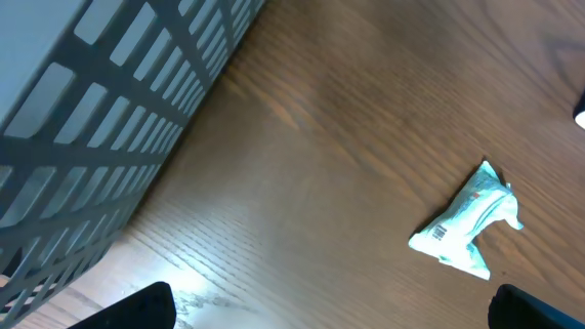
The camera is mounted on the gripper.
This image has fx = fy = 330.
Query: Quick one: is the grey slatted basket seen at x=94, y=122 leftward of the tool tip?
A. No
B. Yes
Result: B. Yes
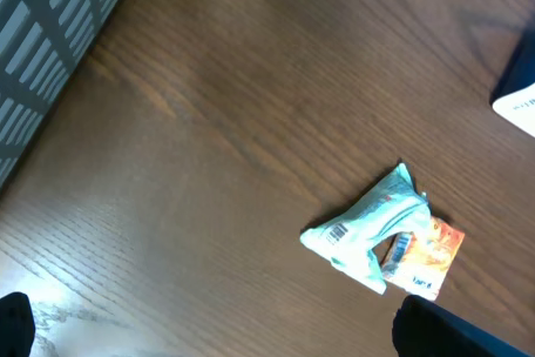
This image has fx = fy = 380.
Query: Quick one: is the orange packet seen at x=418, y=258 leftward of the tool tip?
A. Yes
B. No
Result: B. No
